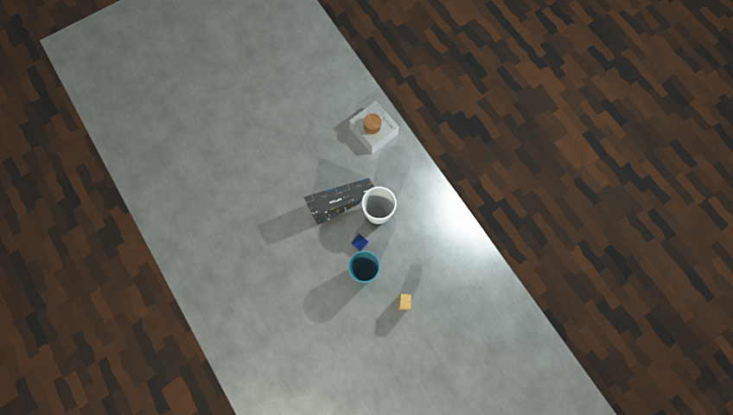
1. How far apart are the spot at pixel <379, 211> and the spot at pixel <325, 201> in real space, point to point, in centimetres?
15.7
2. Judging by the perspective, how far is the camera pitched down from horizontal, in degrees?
75
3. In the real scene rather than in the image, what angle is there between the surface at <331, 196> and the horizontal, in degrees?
32
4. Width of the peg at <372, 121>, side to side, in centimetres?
4.6
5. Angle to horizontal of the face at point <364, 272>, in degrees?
0
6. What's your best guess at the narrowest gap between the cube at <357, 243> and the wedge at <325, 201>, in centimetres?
7.5
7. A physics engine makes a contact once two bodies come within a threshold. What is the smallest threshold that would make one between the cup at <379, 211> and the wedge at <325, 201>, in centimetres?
2.0
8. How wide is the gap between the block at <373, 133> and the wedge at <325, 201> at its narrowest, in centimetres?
6.8
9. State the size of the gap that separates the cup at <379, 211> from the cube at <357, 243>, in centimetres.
4.3
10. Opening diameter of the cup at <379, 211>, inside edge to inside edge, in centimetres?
7.5
